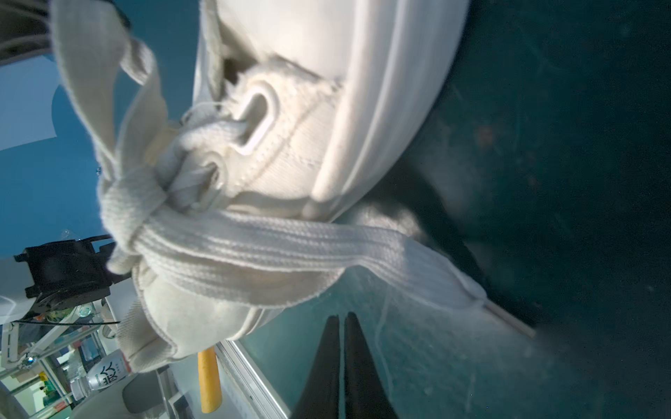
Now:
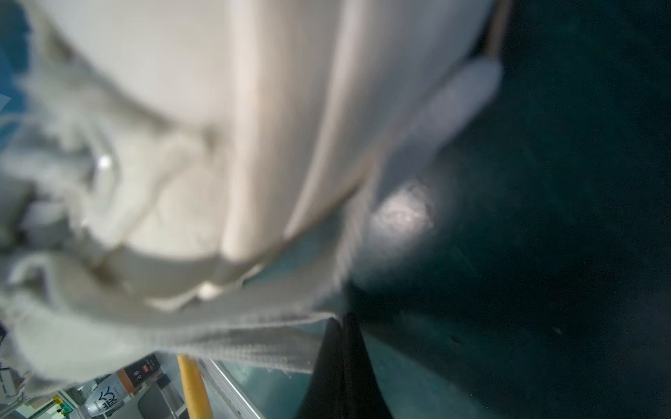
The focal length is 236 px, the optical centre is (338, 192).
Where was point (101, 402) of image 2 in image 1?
[102, 377]
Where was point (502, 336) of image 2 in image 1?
[591, 298]
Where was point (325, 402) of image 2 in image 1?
on the gripper
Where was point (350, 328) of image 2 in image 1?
on the gripper
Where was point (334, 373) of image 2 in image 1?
on the gripper
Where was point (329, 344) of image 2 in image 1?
on the gripper
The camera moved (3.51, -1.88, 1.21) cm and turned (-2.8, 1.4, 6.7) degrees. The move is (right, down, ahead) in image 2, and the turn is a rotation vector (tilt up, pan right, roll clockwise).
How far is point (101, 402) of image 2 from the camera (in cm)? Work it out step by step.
Same point in image 1: (102, 377)
Lens distortion: small, but non-square pixels can throw off triangulation
Depth ≈ 56.0 cm
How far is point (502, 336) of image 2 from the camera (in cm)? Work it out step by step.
Same point in image 1: (591, 298)
Lens distortion: small, but non-square pixels can throw off triangulation
Depth ≈ 6.4 cm
